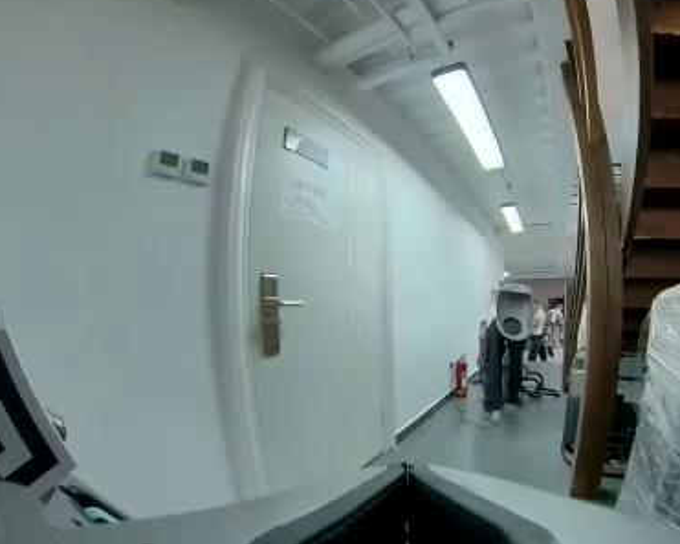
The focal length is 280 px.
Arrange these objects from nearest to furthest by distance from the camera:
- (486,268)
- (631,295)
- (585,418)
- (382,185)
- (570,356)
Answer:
(585,418) → (631,295) → (382,185) → (570,356) → (486,268)

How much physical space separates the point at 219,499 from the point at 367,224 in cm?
161.0

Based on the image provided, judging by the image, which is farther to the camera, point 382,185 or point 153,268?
point 382,185

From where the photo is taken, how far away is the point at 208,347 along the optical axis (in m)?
0.971

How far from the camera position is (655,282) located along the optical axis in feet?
2.861

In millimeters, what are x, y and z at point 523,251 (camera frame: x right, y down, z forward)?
(2999, -444, 3978)

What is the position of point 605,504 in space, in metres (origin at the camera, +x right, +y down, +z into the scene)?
(1.248, 1.105, 0.628)

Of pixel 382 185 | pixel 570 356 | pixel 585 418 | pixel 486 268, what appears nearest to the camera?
pixel 585 418

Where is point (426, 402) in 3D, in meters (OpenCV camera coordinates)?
(0.751, 1.173, 2.213)

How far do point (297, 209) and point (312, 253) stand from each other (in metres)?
0.221

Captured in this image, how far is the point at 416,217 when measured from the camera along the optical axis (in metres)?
2.272

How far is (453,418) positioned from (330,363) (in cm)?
155.5

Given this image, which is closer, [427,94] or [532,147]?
[427,94]

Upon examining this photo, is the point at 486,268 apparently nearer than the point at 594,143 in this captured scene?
No

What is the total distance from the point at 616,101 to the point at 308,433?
6.987 ft

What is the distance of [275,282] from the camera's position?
3.981ft

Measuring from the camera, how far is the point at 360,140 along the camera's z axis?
1.764 m

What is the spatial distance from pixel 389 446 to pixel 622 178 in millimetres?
2114

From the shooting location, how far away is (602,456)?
73.4 centimetres

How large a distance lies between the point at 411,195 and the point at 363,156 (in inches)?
24.66

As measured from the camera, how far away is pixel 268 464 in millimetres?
1045

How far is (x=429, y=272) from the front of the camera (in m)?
2.385

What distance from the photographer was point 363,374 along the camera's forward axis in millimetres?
1594
